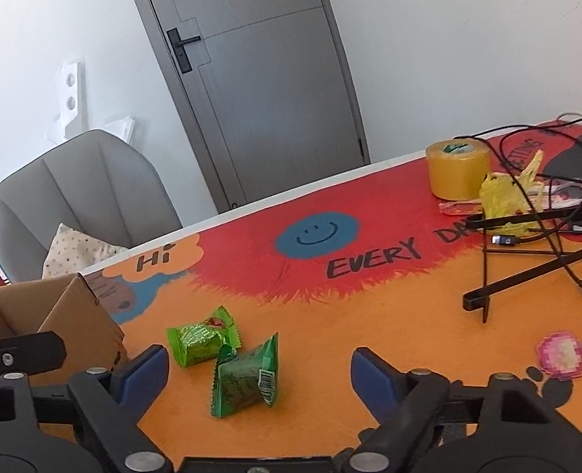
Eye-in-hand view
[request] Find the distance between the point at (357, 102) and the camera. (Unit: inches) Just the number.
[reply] 74.6
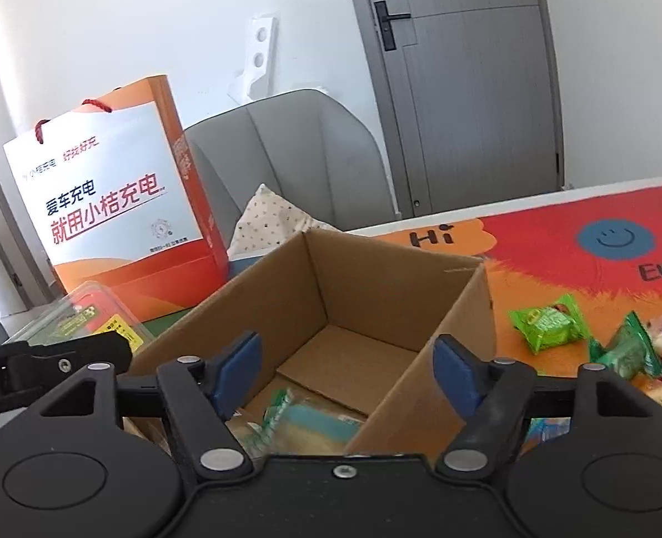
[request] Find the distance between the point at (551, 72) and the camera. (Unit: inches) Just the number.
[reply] 62.0
